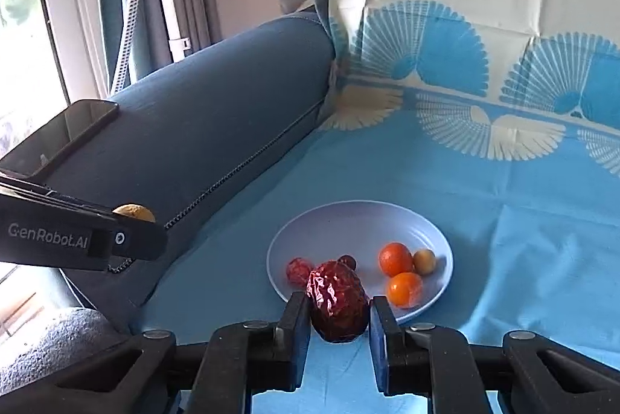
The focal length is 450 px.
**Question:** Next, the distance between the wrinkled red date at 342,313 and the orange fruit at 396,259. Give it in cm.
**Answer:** 33.4 cm or so.

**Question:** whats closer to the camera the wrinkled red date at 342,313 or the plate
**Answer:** Closer: the wrinkled red date

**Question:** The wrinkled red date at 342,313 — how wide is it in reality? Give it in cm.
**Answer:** 1.6 cm or so.

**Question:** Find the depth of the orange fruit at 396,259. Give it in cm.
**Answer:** It's 45.6 cm away.

